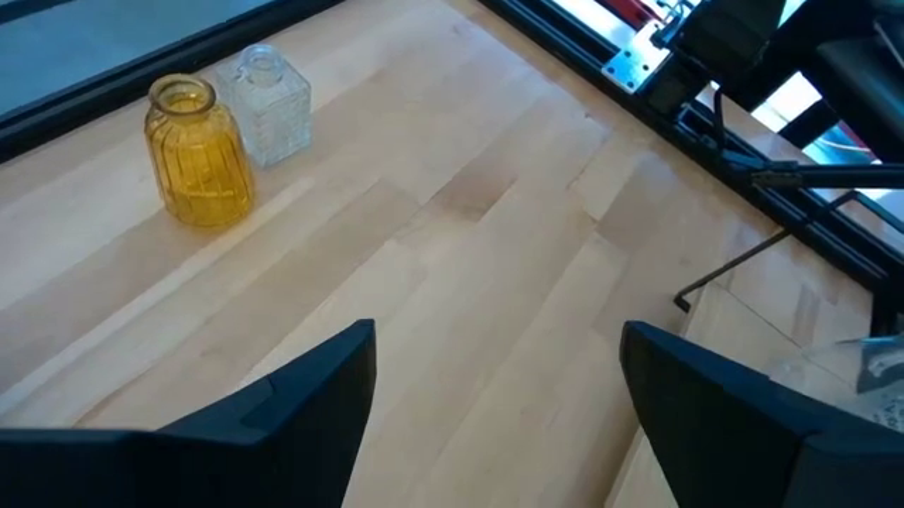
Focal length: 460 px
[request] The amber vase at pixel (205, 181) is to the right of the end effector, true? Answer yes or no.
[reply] no
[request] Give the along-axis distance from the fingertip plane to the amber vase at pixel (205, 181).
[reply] 21.8 cm in the pointing direction.
